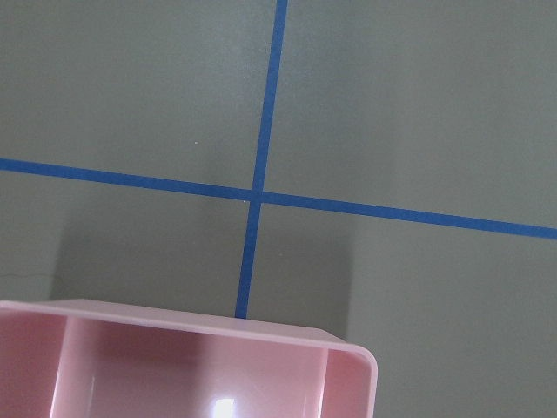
Report the point-to-point distance between the point at 358,185 and the point at 426,67.
[1] 0.084 meters [2] 0.132 meters
2
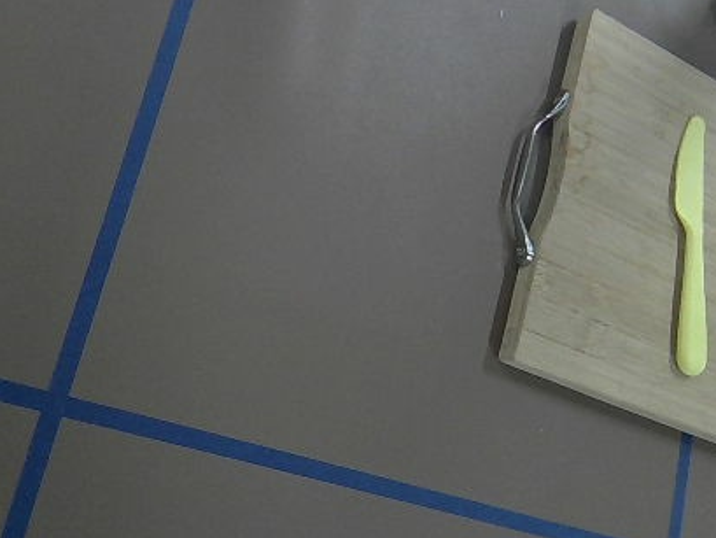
Report the point-to-point distance between the point at 77,318 and the point at 168,465.
[1] 0.086 meters [2] 0.047 meters [3] 0.026 meters
1
